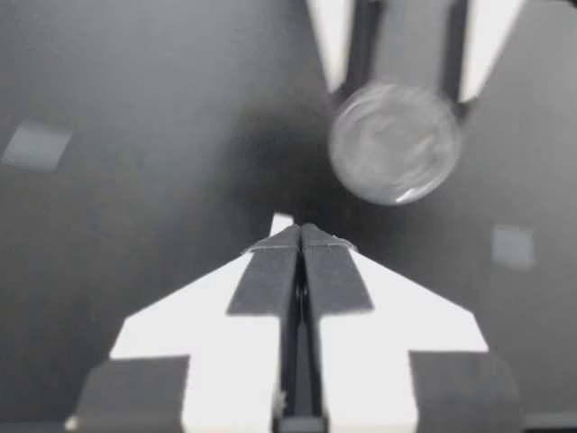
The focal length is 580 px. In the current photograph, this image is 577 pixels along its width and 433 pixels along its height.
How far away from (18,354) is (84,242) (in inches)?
1.88

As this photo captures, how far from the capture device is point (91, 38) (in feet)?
0.93

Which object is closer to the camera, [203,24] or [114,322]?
[114,322]

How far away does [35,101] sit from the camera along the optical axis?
257mm

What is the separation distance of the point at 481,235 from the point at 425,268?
34 millimetres

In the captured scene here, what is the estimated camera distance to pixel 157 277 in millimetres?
222

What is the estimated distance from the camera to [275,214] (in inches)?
9.68

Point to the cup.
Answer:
(393, 142)

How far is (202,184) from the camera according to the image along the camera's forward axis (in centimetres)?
24.8

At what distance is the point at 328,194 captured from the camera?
256mm

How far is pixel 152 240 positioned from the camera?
23.0 centimetres

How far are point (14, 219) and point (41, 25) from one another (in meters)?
0.11

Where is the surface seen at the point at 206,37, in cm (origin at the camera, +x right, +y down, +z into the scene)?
(-5.1, -9.1, 29.6)

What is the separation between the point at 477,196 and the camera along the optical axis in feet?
0.89

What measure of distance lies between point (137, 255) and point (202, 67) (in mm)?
108

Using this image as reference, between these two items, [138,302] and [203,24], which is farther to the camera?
[203,24]

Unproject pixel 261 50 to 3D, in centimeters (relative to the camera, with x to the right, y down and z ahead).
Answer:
(-2.3, -8.4, 29.6)
